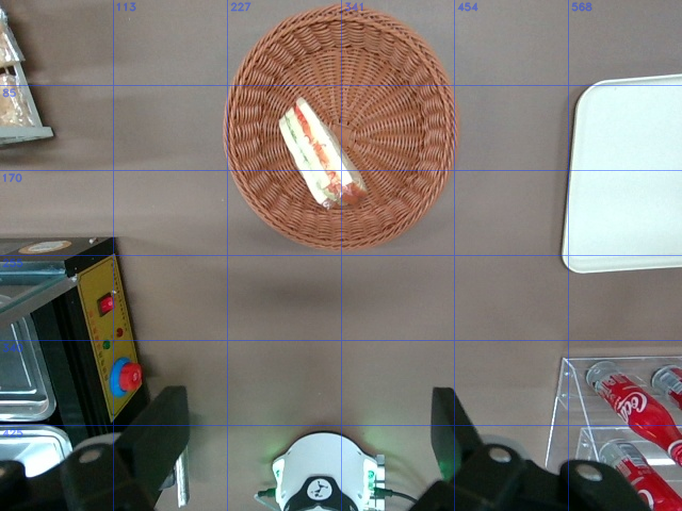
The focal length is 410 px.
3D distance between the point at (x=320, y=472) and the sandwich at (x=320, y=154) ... 476 mm
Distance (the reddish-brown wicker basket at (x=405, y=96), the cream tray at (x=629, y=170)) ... 330 mm
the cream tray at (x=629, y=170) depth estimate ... 569 mm
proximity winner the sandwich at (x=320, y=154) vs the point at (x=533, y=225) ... The sandwich at (x=320, y=154)
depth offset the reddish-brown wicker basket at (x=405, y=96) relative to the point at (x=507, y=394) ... -158 mm
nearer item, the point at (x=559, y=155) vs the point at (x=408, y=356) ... The point at (x=559, y=155)
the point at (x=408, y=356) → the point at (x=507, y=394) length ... 185 mm
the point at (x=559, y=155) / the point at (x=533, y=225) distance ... 101 mm
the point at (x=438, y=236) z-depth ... 609 mm
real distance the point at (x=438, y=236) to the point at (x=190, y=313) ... 406 mm
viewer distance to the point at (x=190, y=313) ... 660 mm
